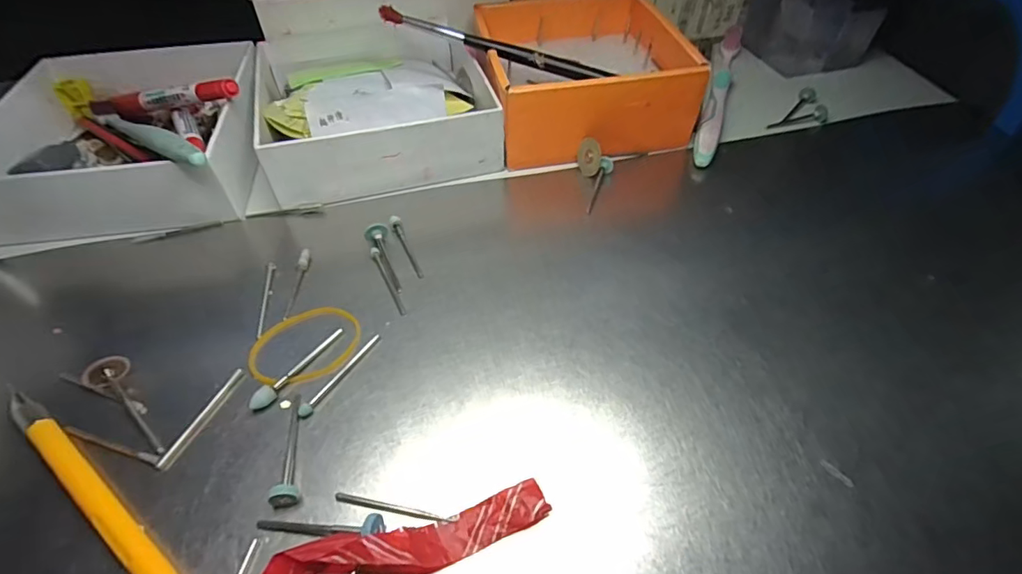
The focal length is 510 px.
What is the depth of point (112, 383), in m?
0.194
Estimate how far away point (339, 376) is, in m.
0.207
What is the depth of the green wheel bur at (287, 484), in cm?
18.7
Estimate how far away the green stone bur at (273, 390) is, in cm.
21.0
